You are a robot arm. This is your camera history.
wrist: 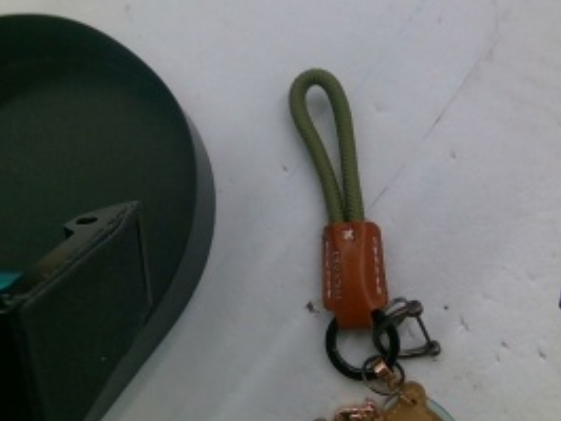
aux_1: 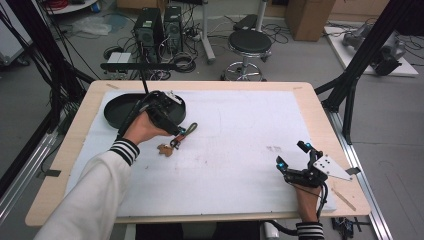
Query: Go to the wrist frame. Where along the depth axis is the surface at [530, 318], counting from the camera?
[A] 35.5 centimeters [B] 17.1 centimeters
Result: [B]
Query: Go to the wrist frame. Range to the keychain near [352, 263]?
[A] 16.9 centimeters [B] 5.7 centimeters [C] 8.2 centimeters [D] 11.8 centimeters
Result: [A]
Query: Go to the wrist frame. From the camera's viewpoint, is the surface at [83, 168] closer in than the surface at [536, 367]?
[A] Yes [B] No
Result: [B]
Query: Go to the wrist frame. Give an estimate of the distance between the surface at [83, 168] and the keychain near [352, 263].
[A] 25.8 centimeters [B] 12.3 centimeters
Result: [B]
